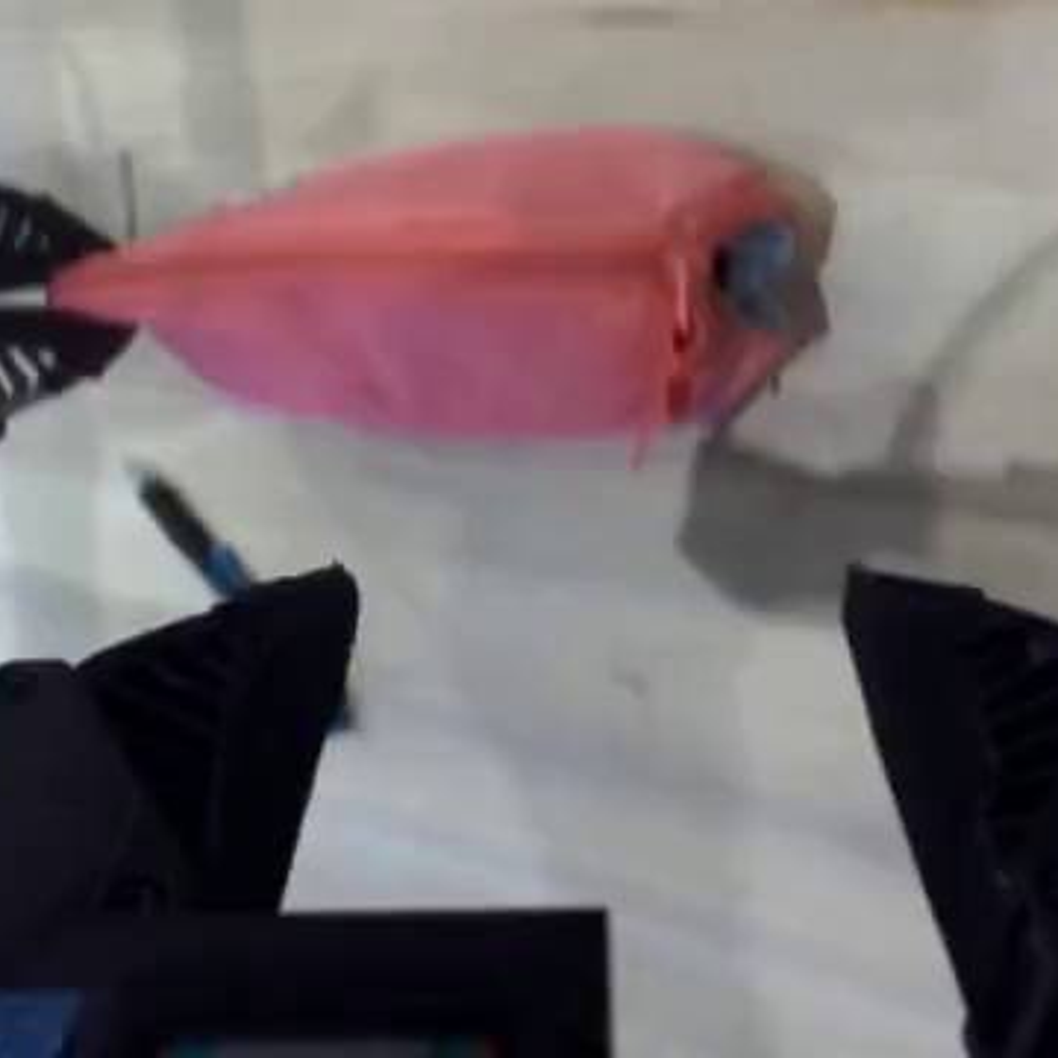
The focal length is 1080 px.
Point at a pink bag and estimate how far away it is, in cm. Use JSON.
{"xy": [471, 292], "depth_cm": 27.9}
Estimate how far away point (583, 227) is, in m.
0.267
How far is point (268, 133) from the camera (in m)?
0.395
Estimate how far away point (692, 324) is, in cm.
26.3
